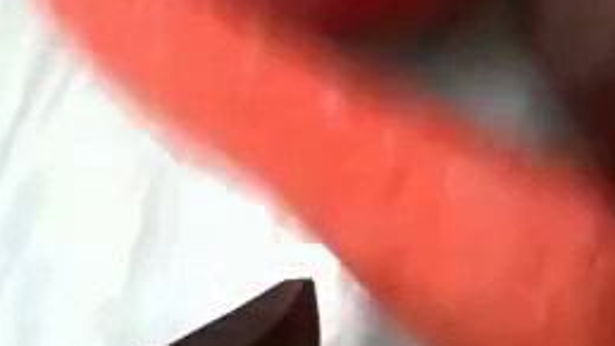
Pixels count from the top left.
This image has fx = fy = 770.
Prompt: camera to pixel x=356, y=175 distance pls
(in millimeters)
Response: 112 mm

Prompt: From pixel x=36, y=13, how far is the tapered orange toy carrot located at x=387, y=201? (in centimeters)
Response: 8.7 cm

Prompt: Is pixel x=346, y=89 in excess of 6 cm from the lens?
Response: yes

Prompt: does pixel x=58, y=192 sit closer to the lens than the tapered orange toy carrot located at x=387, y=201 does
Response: no

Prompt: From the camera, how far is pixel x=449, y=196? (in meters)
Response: 0.104 m

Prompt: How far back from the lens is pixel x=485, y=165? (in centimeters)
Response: 10.1 cm

